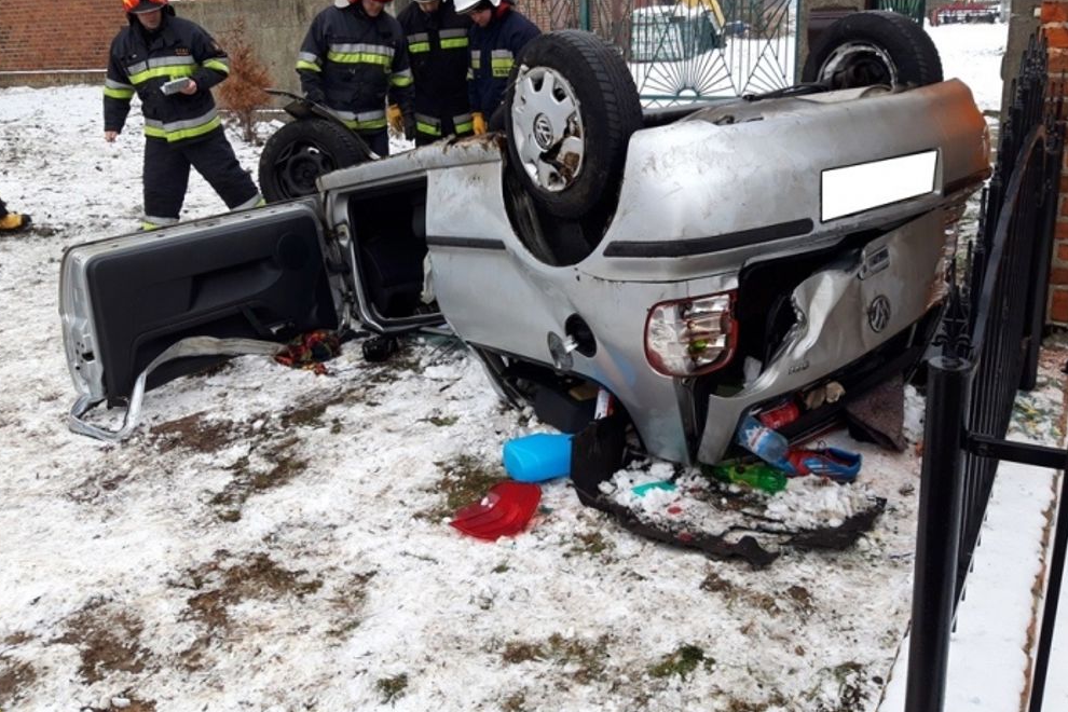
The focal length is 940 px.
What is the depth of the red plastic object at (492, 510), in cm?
295.9
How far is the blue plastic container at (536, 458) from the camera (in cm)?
313.7
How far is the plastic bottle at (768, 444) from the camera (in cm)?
288.9
